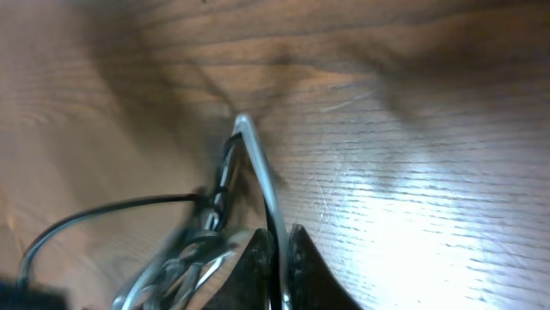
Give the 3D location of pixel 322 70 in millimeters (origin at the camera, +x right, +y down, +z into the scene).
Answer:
(26, -44, 146)

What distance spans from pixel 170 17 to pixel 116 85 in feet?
0.349

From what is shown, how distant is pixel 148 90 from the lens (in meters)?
0.239

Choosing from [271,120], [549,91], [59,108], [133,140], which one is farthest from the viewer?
[59,108]

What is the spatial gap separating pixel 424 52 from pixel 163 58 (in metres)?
0.181

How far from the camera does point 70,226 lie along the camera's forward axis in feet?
1.554

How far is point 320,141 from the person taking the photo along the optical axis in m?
0.159

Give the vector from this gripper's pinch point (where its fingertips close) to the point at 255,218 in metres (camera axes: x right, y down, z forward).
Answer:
(-0.012, 0.012, 0.108)

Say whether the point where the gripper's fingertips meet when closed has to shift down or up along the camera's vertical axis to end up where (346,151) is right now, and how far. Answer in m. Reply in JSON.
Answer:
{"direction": "up", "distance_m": 0.036}

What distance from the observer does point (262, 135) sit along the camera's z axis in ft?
0.593

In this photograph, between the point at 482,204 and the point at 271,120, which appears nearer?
the point at 482,204

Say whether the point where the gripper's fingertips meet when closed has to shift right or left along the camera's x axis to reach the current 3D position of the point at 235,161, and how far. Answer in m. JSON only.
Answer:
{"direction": "left", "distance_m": 0.027}

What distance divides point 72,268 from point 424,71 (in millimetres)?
669

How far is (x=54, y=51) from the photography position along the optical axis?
32.4 cm

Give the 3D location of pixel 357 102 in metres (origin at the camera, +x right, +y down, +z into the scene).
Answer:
(0.043, -0.026, 0.141)

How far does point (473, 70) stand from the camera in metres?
0.111

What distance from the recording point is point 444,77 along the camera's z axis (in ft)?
0.382

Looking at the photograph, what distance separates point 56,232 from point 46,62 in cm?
35.6

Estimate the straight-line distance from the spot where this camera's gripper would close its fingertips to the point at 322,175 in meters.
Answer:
0.078

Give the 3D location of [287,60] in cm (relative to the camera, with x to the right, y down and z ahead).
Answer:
(0.8, -5.2, 15.6)

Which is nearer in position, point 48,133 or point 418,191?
point 418,191

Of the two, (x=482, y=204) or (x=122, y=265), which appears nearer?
(x=482, y=204)

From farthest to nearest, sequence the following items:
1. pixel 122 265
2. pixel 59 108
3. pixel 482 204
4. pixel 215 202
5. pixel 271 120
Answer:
pixel 122 265, pixel 59 108, pixel 215 202, pixel 271 120, pixel 482 204

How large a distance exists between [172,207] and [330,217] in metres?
0.165

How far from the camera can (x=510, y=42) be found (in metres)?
0.102

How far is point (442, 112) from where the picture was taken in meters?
0.121

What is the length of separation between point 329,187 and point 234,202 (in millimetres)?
82
